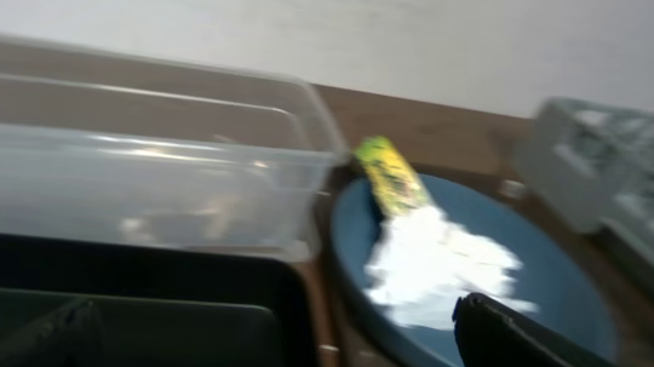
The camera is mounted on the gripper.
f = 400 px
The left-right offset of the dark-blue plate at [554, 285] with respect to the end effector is 22.1 cm right.
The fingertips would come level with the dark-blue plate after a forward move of 17.0 cm.
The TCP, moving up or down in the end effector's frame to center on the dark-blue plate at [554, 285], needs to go 14.0 cm down.
